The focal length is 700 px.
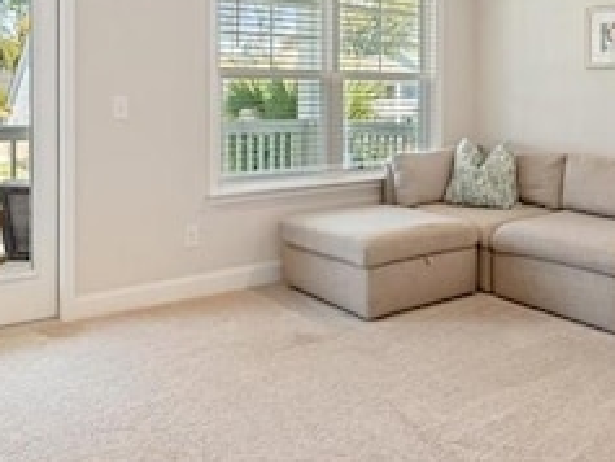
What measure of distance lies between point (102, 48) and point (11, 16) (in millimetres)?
456

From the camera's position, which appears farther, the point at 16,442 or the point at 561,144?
the point at 561,144

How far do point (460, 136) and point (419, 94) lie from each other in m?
0.47

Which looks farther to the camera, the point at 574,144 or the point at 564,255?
the point at 574,144

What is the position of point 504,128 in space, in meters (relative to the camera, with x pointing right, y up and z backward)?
(1.48, 0.78, -5.08)

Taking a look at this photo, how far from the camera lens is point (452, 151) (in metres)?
4.83

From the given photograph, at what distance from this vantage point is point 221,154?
4299mm

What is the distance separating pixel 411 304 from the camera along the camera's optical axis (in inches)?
154

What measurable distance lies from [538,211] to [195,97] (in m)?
2.25

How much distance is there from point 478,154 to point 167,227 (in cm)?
210

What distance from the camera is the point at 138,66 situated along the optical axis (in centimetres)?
384

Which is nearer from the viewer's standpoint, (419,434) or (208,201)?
(419,434)

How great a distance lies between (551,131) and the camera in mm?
4741

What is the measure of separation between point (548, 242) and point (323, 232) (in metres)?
1.23

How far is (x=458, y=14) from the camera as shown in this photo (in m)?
5.09

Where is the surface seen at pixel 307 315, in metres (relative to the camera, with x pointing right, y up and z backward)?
(0.02, -0.41, -3.89)

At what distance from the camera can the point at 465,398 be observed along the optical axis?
2.86 meters

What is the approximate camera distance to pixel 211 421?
8.97 ft

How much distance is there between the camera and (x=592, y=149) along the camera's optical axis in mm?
4482

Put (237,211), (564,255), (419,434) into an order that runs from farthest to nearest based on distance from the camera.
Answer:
(237,211), (564,255), (419,434)

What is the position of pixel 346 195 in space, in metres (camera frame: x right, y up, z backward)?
(0.28, 0.26, -4.76)

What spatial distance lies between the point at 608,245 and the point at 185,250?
231cm

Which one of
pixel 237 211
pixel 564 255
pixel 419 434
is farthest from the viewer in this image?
pixel 237 211
